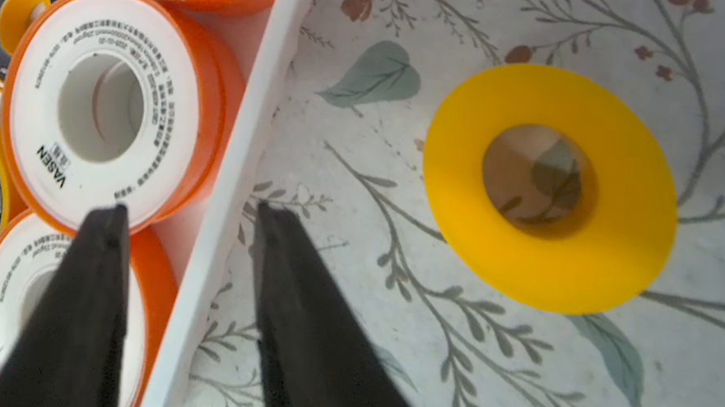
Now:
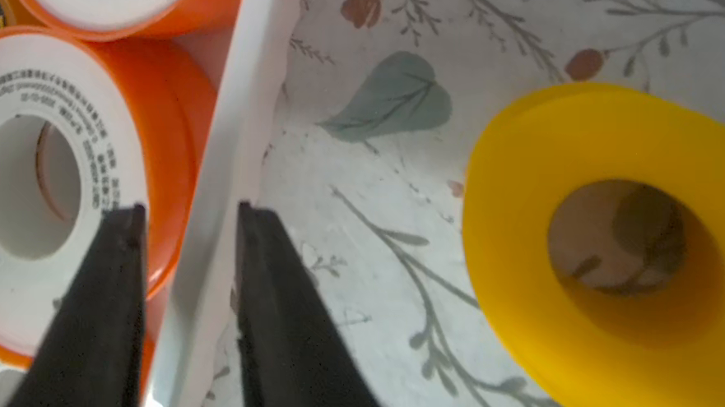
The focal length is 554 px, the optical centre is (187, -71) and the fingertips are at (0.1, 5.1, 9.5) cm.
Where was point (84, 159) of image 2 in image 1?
[147, 88]
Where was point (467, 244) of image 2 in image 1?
[426, 186]
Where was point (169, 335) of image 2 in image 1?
[208, 229]
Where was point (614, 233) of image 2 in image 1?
[533, 179]
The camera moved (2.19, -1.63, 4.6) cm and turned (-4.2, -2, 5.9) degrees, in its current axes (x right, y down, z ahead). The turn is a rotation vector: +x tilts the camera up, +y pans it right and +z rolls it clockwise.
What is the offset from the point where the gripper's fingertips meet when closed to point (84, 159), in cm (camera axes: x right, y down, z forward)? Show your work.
Match in image 1: (147, 88)
Lens distortion: small
Corrected for the turn = (147, 88) rotated by (4.2, 2, -5.9) degrees = (181, 47)
Disparity in y = 47 - 159 = -112 px
Pixels from centre = 47 - (-71) = 118 px
Depth = (focal length × move down - pixels from centre × move ahead) / disparity = (554 × (-1.63) - 118 × 4.6) / (-112) = (-903.02 - 542.8) / (-112) = -1445.82 / (-112) = 12.9 cm
Right of the camera ≈ -2.4 cm
Down from the camera ≈ 5.0 cm
From the fingertips = (right, down, depth) - fingertips = (-2.4, 5.0, 12.9) - (0.1, 5.1, 9.5) = (-2.5, -0.1, 3.4) cm
Between the fingers? no
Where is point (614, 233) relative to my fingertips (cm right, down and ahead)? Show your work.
Match in image 1: (533, 179)
Lens distortion: small
Corrected for the turn = (533, 179) rotated by (4.2, 2, -5.9) degrees = (572, 100)
Disparity in y = 100 - 233 = -133 px
Pixels from centre = 100 - (-71) = 171 px
Depth = (focal length × move down - pixels from centre × move ahead) / disparity = (554 × (-1.63) - 171 × 4.6) / (-133) = (-903.02 - 786.6) / (-133) = -1689.62 / (-133) = 12.7 cm
Right of the camera ≈ 9.9 cm
Down from the camera ≈ 6.5 cm
From the fingertips = (right, down, depth) - fingertips = (9.9, 6.5, 12.7) - (0.1, 5.1, 9.5) = (9.8, 1.4, 3.2) cm
Between the fingers? no
